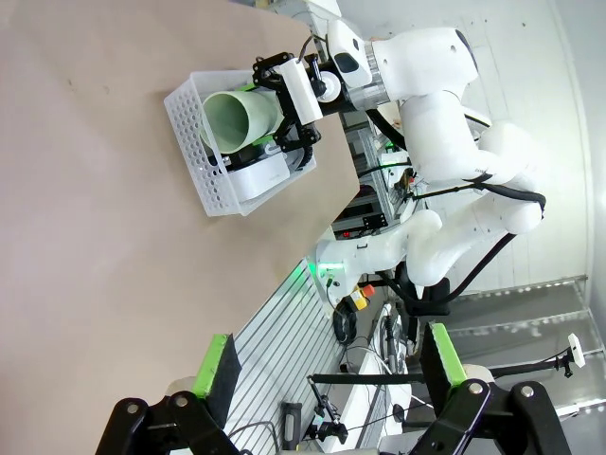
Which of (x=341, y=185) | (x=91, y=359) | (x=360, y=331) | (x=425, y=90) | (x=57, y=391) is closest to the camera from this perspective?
(x=57, y=391)

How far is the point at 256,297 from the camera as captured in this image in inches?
23.24

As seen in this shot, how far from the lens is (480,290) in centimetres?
334.7

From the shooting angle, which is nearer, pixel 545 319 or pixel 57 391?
pixel 57 391

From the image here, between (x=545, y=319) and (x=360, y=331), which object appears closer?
(x=360, y=331)

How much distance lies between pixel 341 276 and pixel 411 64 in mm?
756

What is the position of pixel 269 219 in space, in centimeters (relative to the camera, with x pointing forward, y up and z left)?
(65.9, 2.5, 6.5)

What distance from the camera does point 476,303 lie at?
3.18 m

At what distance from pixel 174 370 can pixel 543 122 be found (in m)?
3.35

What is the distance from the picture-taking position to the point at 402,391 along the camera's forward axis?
1.34 metres

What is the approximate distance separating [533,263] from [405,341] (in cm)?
251.2

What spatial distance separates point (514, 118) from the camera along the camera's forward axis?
2.60m

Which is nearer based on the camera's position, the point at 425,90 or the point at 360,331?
the point at 425,90

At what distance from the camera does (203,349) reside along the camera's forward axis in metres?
0.46

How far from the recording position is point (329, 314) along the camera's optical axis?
3.658 feet

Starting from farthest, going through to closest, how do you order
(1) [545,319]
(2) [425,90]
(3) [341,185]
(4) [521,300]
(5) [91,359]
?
(4) [521,300], (1) [545,319], (3) [341,185], (2) [425,90], (5) [91,359]

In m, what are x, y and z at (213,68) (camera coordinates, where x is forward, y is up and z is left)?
(0.566, 0.299, 0.164)

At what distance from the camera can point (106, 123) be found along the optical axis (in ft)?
1.22

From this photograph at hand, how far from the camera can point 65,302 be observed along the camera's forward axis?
0.30m

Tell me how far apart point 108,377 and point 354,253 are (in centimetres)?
80.7

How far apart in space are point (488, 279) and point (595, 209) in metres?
1.39

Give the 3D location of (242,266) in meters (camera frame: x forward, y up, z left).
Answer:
(0.573, -0.058, 0.102)

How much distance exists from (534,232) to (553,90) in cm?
139.9
